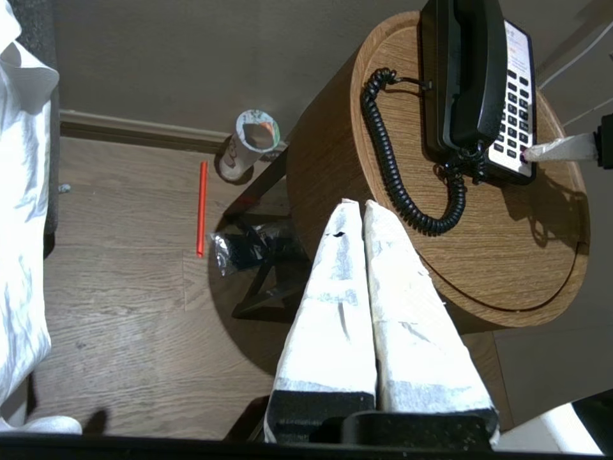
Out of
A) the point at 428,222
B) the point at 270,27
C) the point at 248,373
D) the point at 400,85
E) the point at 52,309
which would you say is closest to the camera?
the point at 428,222

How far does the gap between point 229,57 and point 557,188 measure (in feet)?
1.81

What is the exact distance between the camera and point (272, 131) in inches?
34.45

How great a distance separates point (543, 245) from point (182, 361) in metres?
0.68

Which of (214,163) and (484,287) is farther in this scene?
(214,163)

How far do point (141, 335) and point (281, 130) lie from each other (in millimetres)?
527

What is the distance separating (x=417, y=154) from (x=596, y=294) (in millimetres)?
828

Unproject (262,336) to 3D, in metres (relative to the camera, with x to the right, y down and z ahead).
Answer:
(-0.092, 0.235, 0.916)

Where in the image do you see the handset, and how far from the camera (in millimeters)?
(474, 71), 426 millimeters

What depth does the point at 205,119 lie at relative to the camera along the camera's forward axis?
2.924 ft

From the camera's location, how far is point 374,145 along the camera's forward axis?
41.3 cm

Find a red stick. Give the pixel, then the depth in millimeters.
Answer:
(202,207), 945 millimeters

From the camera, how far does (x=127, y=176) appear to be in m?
0.89

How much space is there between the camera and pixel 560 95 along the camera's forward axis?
0.91 m

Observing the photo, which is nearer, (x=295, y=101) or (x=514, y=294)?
(x=514, y=294)

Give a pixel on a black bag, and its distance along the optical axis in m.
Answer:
(244, 246), 0.949 m

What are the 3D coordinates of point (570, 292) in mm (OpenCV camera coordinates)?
(325, 77, 489)

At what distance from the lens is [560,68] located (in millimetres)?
810

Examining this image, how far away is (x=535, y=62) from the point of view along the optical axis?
78.8 centimetres

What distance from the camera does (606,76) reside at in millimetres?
862

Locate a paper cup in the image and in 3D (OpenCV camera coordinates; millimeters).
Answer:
(251, 140), at (-109, -184, 871)
